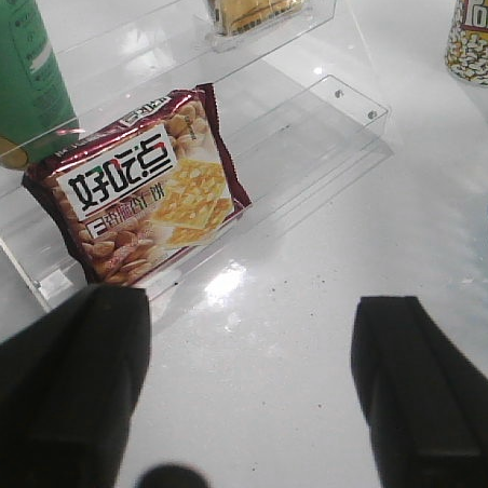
What's the actual width across the maroon snack packet, in centimeters? No need to be exact. Answer in JSON.
=> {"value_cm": 14}
Say the depth of the maroon snack packet. I need it in centimeters. No need to be exact. Answer in JSON.
=> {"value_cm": 37}
